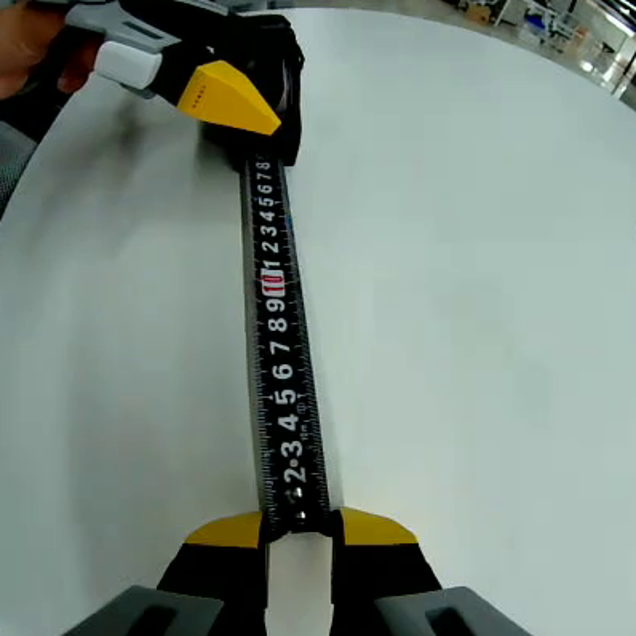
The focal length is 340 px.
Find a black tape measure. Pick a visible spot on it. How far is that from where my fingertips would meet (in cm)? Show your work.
Where the fingertips would meet: pixel (313, 496), depth ≈ 12.5 cm
Black tape measure: pixel (285, 406), depth ≈ 12.0 cm
Forward = object depth - fingertip depth = 12.0 - 12.5 = -0.5 cm
Right of the fingertips ≈ -1.0 cm
Down from the fingertips ≈ -3.9 cm
Straight-line distance = sqrt(forward^2 + right^2 + down^2) = sqrt((-0.5)^2 + (-1.0)^2 + (-3.9)^2) = 4.1 cm
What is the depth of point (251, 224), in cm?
14.8
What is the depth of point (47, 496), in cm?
12.3
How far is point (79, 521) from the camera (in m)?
0.121
